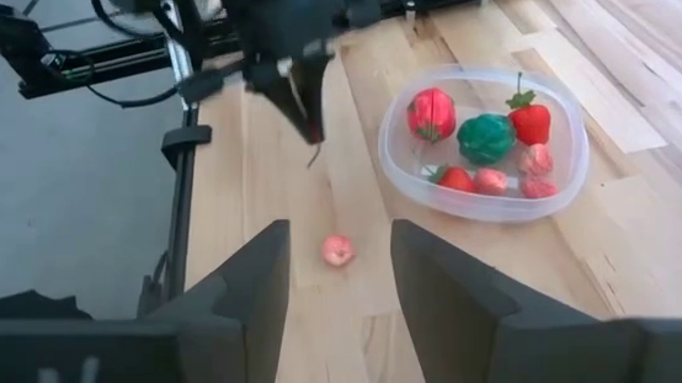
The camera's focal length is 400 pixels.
The pink fruit at (337, 246) — how far ahead of the fingertips along the approach axis (metres)? About 0.204 metres, forward only.
How far forward, along the gripper's axis, is the produce at (485, 136) from the tips of the jaws (metres)? About 0.249 metres along the axis.
From the fingertips, how far forward (along the gripper axis) is the strawberry at (528, 116) (metres)? Around 0.270 metres to go.
